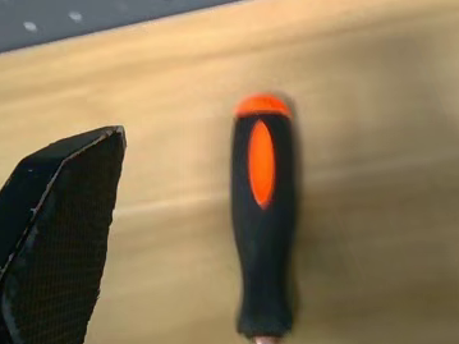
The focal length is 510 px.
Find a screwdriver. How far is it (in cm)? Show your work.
Location: (264, 220)
Opposite edges: (237, 248), (290, 248)
Size in the image = 290 − 237 = 53 px
Physical size ≈ 2.0 cm
Depth = focal length × physical size / size in the image = 510 × 2.0 / 53 = 19.2 cm
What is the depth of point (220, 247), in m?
0.201
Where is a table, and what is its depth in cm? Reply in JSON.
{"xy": [417, 110], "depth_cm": 21.3}
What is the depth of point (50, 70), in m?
0.270
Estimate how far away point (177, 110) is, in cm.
23.8
